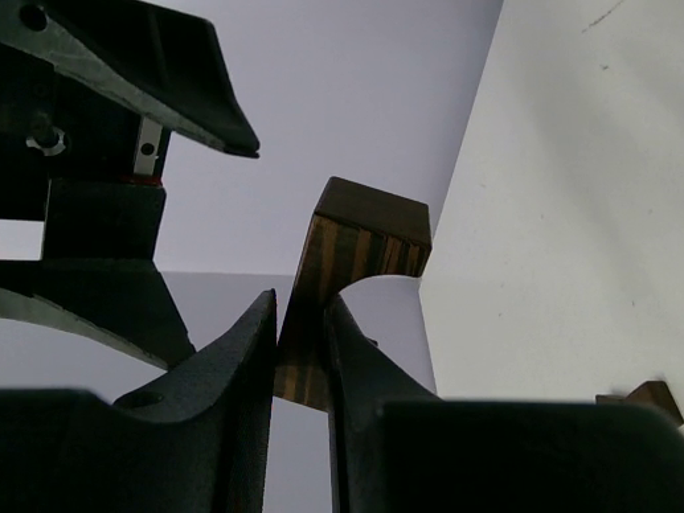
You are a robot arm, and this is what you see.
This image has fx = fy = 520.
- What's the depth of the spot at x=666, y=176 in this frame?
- Roughly 360 mm.
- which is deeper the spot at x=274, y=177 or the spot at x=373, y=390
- The spot at x=274, y=177 is deeper.
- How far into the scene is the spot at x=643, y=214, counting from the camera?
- About 382 mm from the camera.
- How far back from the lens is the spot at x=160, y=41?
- Roughly 193 mm.
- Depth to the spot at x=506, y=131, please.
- I'd estimate 632 mm.
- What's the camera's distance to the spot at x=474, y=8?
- About 695 mm.
